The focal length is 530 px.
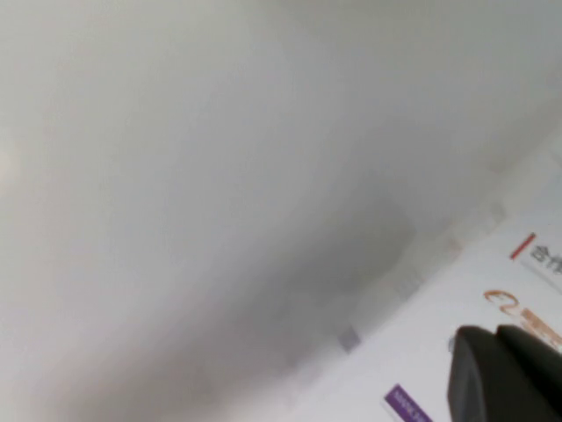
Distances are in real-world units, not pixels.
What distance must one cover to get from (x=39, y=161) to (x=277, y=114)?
0.415 feet

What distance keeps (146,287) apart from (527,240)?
0.16 meters

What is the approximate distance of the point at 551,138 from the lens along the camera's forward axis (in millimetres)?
206

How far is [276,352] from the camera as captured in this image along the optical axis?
212 millimetres

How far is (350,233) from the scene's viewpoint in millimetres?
219

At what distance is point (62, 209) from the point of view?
262 millimetres

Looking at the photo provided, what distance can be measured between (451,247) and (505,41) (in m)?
0.10

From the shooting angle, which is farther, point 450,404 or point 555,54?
point 555,54

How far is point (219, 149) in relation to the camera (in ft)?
0.80

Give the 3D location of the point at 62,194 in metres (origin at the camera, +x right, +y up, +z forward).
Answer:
(-0.107, 0.014, 0.264)

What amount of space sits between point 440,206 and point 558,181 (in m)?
0.04

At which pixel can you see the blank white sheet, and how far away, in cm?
(220,176), 24.0 cm

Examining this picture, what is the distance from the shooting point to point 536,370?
9.4 cm

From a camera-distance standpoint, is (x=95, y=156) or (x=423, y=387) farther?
(x=95, y=156)

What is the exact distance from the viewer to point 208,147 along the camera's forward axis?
246mm

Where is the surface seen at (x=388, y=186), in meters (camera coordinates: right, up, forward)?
(0.045, 0.015, 0.220)

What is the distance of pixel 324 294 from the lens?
213 millimetres
